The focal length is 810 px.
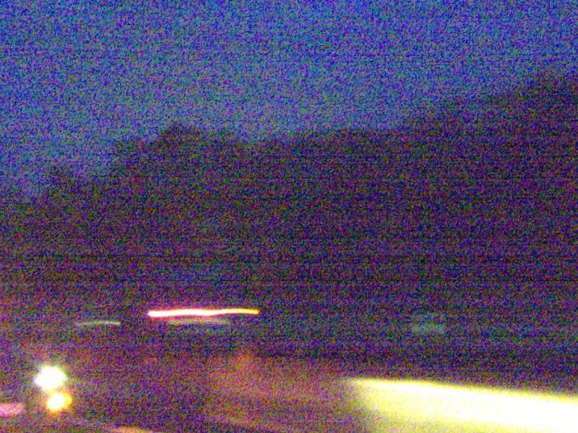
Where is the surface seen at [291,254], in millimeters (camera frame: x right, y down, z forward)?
(255, 2095, 45955)

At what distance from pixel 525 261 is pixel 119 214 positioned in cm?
3418

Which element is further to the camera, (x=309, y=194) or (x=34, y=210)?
(x=34, y=210)

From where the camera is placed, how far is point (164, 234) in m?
57.3

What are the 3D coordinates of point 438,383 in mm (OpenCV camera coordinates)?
(1497, 1615, 7811)

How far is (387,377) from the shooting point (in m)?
8.35

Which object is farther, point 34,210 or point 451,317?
point 34,210

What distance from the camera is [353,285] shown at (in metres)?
41.3

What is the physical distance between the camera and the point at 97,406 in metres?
12.1

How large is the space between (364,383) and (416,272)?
3124 cm

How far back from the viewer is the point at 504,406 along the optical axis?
7.15 m

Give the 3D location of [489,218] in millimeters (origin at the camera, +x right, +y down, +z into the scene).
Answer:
(9282, 44, 36533)

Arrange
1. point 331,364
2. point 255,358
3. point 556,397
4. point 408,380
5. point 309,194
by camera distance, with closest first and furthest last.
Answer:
point 556,397
point 408,380
point 331,364
point 255,358
point 309,194

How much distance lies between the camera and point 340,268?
139ft

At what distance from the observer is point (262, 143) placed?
186 feet

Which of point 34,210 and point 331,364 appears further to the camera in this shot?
point 34,210

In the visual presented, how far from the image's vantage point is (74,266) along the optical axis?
204 ft

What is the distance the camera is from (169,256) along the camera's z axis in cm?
5062

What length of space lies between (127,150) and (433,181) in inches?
1747

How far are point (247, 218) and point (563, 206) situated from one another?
2182 cm

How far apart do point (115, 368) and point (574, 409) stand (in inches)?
306

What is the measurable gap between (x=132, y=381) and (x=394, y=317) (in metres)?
26.1

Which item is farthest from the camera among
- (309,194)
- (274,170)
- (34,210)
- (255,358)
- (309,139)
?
(34,210)
